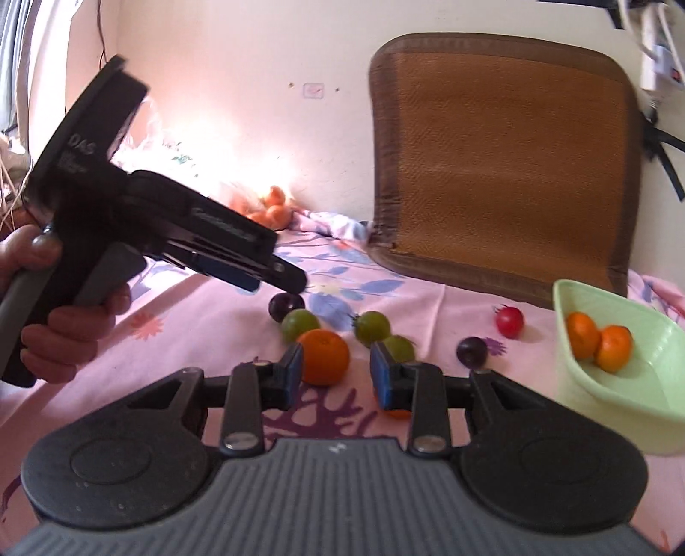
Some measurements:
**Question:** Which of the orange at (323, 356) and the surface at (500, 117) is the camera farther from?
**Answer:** The surface at (500, 117)

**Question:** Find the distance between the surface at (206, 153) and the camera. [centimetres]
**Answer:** About 52.4cm

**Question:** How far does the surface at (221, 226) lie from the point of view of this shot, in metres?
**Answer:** About 0.145m

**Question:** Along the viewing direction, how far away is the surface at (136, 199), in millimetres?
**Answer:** About 114mm

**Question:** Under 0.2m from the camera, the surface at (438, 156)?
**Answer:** No

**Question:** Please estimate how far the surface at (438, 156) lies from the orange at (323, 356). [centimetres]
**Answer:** About 31.4cm

